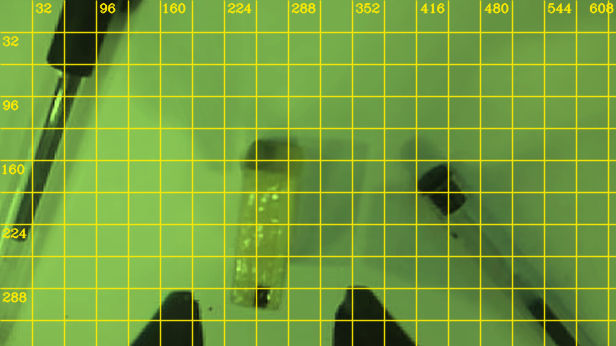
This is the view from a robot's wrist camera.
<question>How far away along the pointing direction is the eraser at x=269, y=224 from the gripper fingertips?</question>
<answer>2.6 centimeters.</answer>
